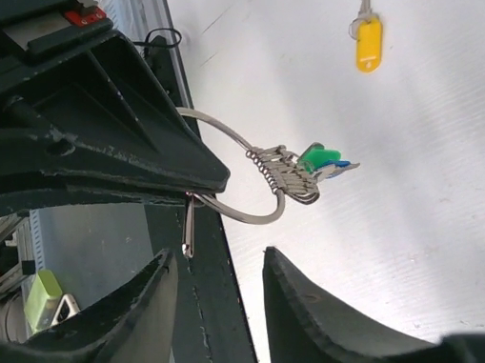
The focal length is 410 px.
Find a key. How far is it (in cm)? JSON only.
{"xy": [367, 26], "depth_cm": 36.7}
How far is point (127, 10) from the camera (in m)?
0.645
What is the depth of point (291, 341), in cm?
8.7
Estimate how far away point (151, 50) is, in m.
0.583
